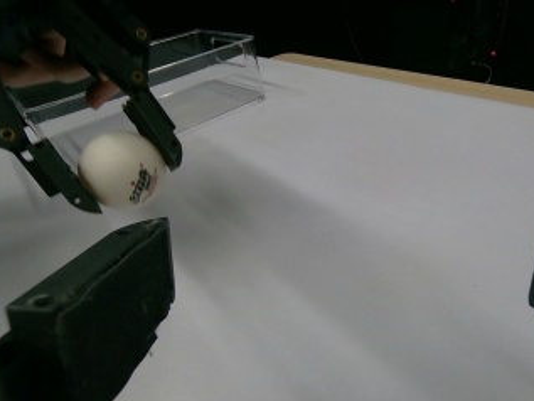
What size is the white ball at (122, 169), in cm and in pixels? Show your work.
True size ~ 3.9 cm
Edges: (92, 139), (151, 198)
Size in pixels = sqrt((151 - 92)**2 + (198 - 139)**2) = 83 px
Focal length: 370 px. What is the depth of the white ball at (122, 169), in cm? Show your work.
Distance = focal length * true size / size in pixels = 370 * 3.9 / 83 = 17.4 cm
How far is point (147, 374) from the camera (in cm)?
18.6
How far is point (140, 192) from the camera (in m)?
0.179
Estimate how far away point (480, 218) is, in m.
0.252
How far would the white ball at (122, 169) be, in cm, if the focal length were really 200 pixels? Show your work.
Distance = focal length * true size / size in pixels = 200 * 3.9 / 83 = 9.4 cm
